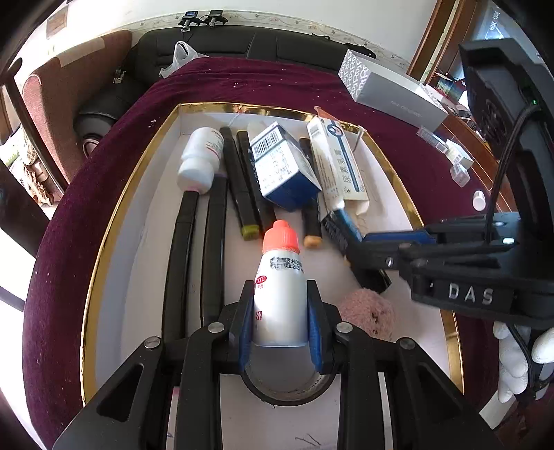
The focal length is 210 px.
(1) Depth reading at the point at (276,118)?
Solution: 21.8cm
(2) What distance separates the point at (231,144) from the camera?
Solution: 19.2cm
(3) Has the point at (242,392) got more than 4cm of space between it and the camera?
Solution: yep
(4) How far away from the viewer does the point at (226,235) sit?
Solution: 15.1cm
(5) Say whether the point at (292,416) is located less than 20cm from the camera that shot this.
Solution: yep
